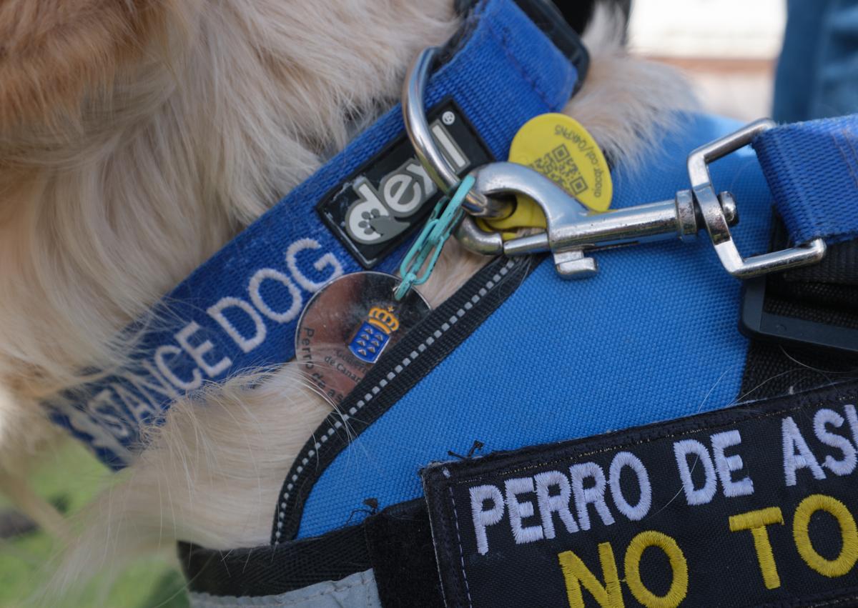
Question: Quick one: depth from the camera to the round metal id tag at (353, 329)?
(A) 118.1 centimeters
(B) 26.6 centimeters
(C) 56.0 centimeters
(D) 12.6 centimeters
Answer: (B)

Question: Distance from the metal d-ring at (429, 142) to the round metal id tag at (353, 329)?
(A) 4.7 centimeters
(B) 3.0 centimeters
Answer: (A)

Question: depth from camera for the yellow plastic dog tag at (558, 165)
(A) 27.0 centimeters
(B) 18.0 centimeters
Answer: (A)

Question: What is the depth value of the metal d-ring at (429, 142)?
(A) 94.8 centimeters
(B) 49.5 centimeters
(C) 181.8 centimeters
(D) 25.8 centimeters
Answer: (D)

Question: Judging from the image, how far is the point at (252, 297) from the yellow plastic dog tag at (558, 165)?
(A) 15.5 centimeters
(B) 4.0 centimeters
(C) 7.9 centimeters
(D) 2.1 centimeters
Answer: (C)

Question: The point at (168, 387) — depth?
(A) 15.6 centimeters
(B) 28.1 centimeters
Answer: (B)

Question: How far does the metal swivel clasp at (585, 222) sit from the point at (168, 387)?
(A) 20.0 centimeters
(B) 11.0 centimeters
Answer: (B)

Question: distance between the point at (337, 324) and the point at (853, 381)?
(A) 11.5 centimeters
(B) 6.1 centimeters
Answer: (A)

